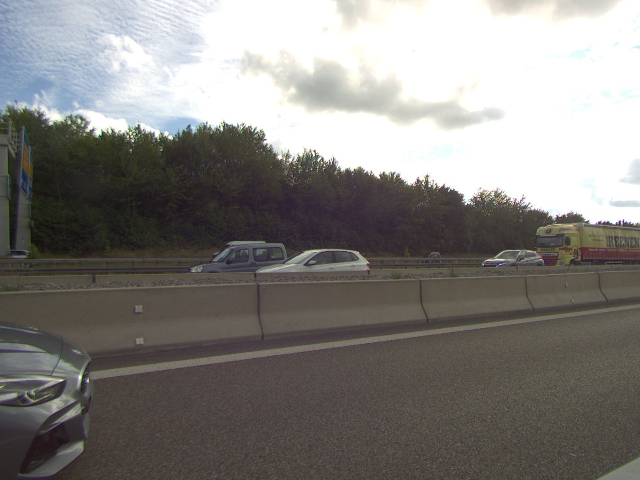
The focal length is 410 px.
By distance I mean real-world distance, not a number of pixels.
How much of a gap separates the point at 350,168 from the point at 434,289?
57717 mm

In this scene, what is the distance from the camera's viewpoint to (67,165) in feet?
144

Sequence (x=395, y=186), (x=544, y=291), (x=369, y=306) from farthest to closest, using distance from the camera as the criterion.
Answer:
(x=395, y=186)
(x=544, y=291)
(x=369, y=306)

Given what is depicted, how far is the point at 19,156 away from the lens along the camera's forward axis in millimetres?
26685

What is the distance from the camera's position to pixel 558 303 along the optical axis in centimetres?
1054

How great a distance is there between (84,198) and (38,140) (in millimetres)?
7140

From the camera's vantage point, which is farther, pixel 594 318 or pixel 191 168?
pixel 191 168

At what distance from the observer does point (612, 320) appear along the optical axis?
27.5ft

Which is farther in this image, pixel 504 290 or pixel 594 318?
pixel 504 290

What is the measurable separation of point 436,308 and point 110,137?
1778 inches

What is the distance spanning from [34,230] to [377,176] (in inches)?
1836

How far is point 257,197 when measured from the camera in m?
60.2

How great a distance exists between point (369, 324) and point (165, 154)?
5160 cm

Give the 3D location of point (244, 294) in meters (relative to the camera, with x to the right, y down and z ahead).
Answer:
(-1.18, 0.82, 6.40)

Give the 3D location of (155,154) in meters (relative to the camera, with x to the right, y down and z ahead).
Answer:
(-20.25, -10.07, 50.32)

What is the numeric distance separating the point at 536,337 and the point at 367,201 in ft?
178

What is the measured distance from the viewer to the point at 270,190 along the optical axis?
5529 cm

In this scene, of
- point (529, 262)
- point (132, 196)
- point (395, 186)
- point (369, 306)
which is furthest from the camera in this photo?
point (395, 186)

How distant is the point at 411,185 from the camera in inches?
2644

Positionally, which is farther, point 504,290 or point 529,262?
point 529,262

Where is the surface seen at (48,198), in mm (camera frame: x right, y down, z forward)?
(-28060, -4115, 42099)

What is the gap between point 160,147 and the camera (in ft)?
188

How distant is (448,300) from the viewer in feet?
28.6
